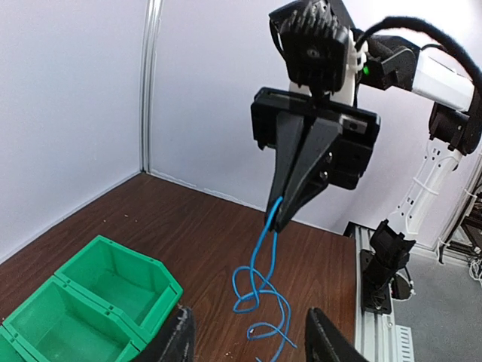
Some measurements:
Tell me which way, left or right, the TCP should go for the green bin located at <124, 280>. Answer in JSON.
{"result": "left"}
